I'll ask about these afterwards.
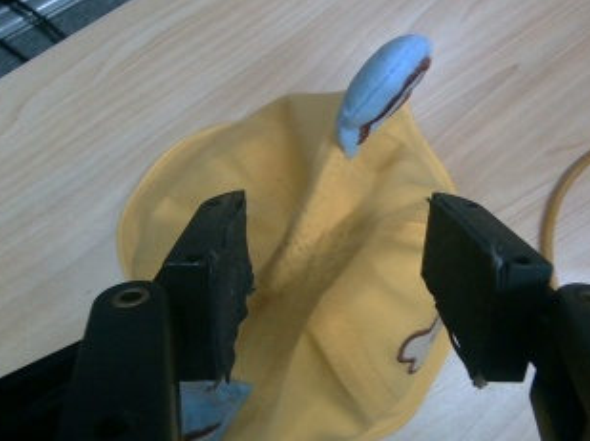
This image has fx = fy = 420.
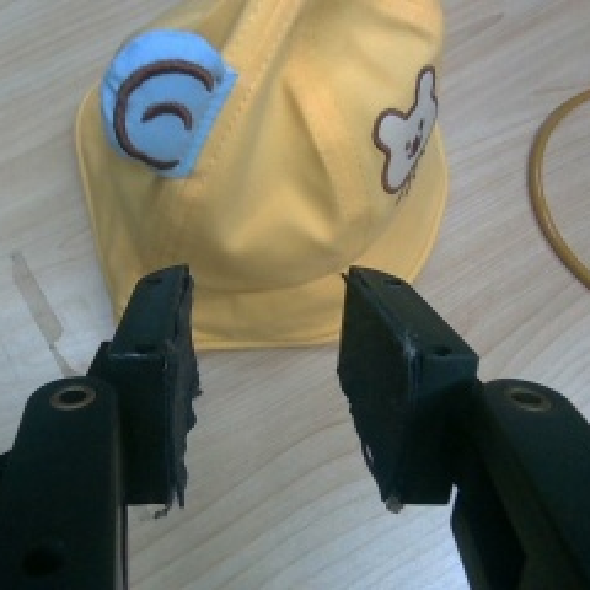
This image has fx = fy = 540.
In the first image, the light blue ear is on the right.
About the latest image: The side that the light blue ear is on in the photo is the left.
